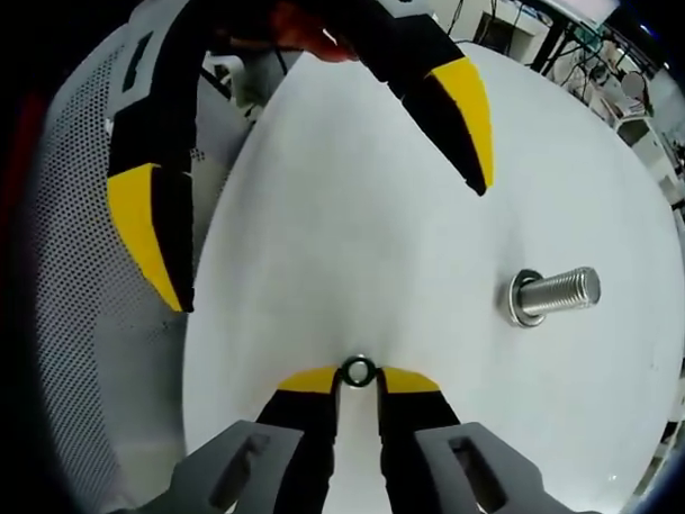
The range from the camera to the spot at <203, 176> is 15 cm.
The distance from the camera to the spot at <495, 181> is 15 cm.
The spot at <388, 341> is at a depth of 12 cm.
